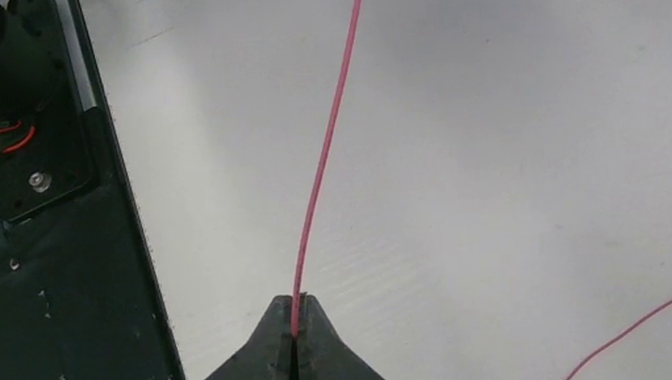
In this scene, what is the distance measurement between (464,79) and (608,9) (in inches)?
3.58

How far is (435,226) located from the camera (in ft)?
1.00

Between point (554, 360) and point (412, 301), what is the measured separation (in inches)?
2.80

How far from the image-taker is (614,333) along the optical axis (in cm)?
26.6

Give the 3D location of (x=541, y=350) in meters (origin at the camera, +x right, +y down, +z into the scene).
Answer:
(0.096, 0.076, 0.267)

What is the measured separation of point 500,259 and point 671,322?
0.08 m

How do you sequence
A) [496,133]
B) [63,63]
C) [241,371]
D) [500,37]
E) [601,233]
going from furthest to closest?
[63,63], [500,37], [496,133], [601,233], [241,371]

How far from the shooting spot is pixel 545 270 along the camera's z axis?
0.28 m

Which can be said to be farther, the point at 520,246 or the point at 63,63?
the point at 63,63

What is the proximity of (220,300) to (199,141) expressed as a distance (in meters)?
0.11

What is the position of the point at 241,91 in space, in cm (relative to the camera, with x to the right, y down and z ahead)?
(-6.2, -6.3, 36.9)

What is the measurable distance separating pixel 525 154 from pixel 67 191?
276 mm

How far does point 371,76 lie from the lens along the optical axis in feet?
1.17

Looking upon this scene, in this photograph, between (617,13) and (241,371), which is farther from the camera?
(617,13)

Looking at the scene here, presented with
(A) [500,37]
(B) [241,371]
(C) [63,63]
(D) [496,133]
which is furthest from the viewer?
(C) [63,63]

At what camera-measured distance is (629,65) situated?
0.33 meters

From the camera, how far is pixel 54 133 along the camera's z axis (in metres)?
0.38

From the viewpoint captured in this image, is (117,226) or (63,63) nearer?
(117,226)

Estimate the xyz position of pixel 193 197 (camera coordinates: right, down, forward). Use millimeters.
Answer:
(-86, 5, 340)

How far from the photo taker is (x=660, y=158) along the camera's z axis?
0.30 meters

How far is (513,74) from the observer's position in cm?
33.8

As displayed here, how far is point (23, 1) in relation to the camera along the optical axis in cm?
44.1
